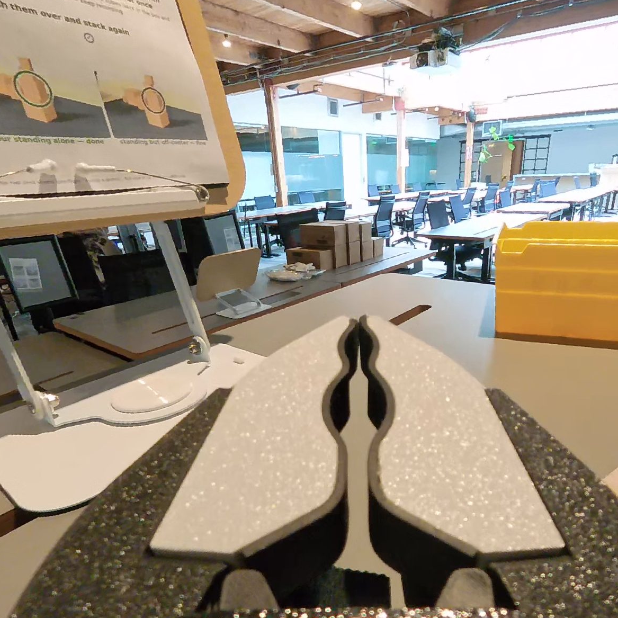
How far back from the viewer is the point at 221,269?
2.02 metres

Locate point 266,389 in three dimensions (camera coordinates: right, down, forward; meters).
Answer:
(-0.009, 0.019, 0.097)

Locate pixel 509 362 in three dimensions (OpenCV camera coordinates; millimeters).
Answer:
(196, 54, 390)

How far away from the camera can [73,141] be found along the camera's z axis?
1.176ft

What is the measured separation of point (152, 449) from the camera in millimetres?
82

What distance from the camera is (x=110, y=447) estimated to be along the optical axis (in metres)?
0.31

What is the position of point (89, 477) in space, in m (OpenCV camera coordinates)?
(-0.136, 0.108, 0.276)

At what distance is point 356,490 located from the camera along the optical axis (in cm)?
24.0

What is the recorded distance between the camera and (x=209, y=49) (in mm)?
458

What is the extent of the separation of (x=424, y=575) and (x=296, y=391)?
1.79 inches

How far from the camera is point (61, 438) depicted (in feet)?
1.06

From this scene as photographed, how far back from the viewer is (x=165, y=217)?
0.40 metres

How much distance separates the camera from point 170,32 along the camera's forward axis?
16.71 inches
